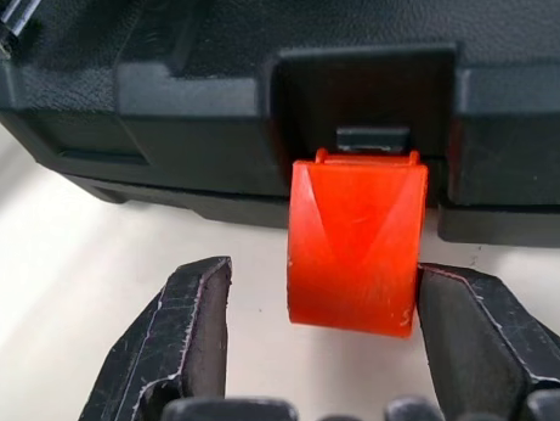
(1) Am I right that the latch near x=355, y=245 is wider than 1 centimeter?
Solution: Yes.
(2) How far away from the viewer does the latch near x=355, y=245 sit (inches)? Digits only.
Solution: 3.9
